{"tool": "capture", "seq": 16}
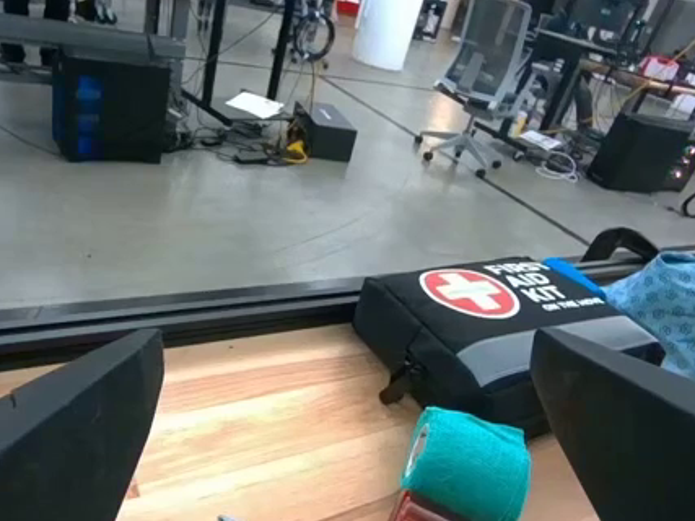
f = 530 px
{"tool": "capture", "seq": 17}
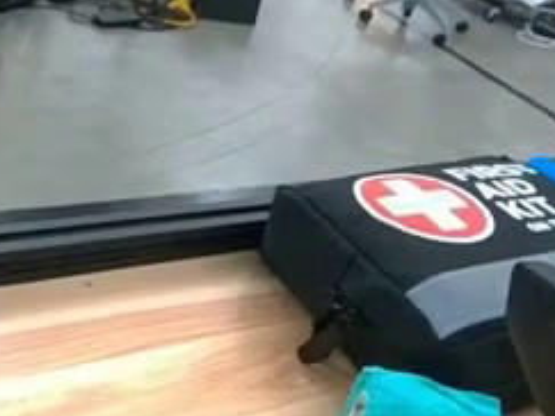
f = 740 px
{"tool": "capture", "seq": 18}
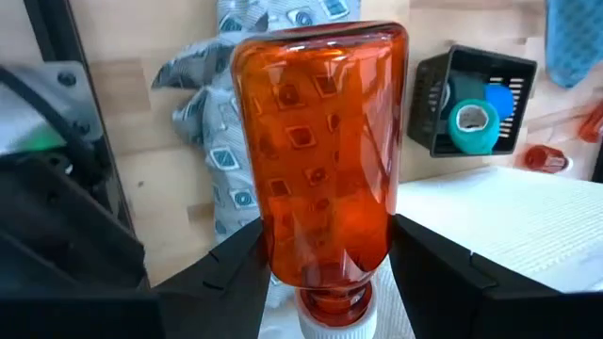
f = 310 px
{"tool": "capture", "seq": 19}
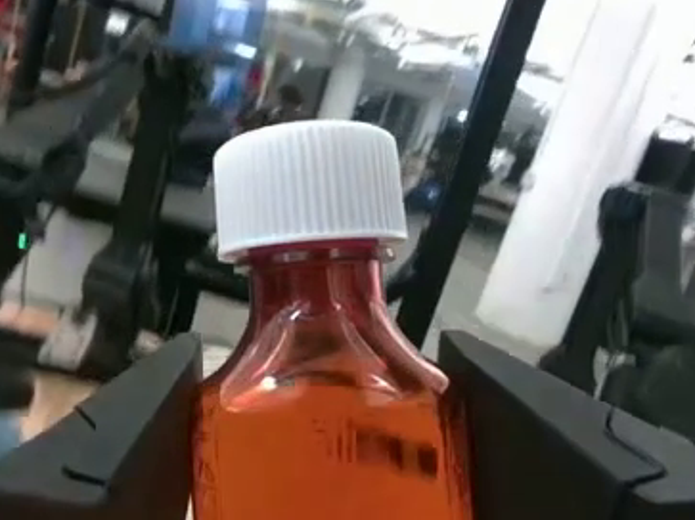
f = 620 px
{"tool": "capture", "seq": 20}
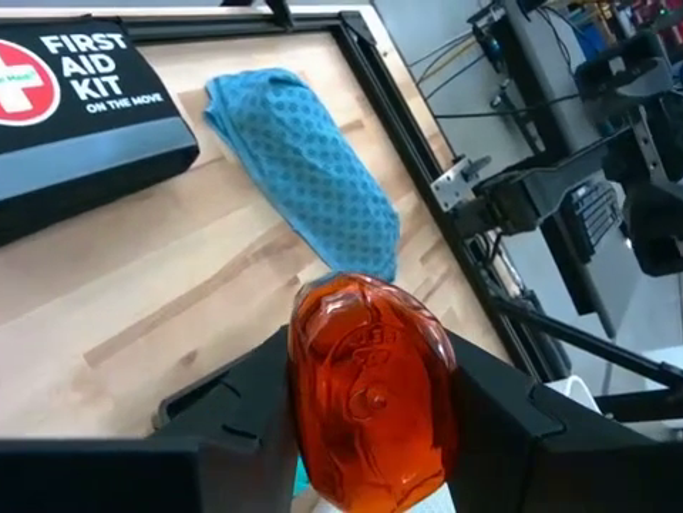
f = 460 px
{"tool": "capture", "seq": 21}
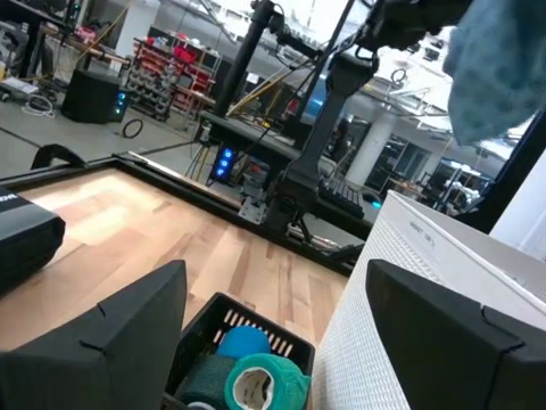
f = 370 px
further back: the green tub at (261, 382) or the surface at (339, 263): The surface at (339, 263).
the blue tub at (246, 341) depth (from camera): 0.33 meters.
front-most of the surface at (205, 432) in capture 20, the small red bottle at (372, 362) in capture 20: The surface at (205, 432) in capture 20.
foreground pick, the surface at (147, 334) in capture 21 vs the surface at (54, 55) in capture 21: The surface at (147, 334) in capture 21.
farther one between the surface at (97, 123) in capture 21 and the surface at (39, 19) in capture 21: The surface at (97, 123) in capture 21.
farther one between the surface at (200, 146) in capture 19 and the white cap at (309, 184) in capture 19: The surface at (200, 146) in capture 19.
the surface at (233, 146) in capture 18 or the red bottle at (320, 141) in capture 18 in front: The red bottle at (320, 141) in capture 18.
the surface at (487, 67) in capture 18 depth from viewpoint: 0.35 meters.
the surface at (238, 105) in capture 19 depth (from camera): 1.49 meters.
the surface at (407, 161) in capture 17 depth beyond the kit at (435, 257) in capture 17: 2.26 meters.
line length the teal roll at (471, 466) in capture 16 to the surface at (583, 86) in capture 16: 4.97 meters.
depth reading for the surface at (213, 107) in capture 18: 0.20 meters.
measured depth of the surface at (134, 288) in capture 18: 0.12 meters.
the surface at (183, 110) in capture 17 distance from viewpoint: 2.46 meters.
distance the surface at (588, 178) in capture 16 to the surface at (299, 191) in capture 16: 2.79 meters.
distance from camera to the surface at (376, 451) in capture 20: 0.08 meters.
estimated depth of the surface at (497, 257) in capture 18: 0.23 meters.
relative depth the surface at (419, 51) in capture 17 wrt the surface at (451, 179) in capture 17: 3.19 meters.
